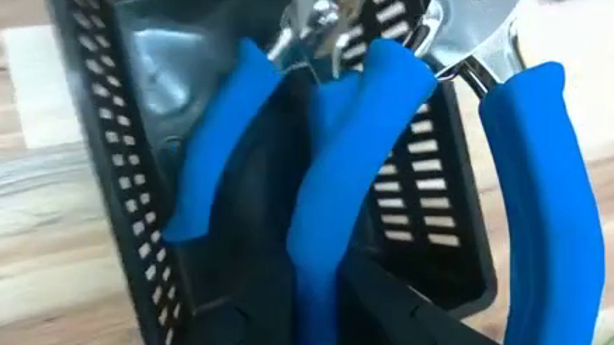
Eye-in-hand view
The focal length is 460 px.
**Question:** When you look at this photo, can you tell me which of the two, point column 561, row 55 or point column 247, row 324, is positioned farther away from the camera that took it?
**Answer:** point column 561, row 55

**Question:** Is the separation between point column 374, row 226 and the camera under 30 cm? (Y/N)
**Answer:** Y.

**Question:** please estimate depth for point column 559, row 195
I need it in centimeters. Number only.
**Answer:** 9.2

